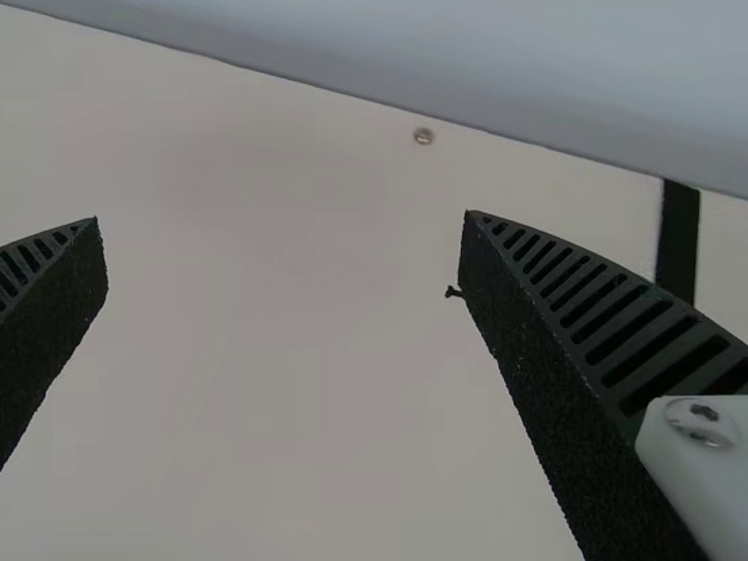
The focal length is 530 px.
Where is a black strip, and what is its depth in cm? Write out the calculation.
Pixel: (680, 208)
Edges: (659, 241), (697, 243)
Span in pixels = sqrt((697 - 659)**2 + (243 - 241)**2) = 38 px
Real span ~ 2.4 cm
Depth = focal length * real span / span in pixels = 530 * 2.4 / 38 = 33.5 cm
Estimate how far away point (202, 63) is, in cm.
42.3
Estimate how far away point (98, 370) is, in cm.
31.8
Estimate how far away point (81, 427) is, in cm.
30.4
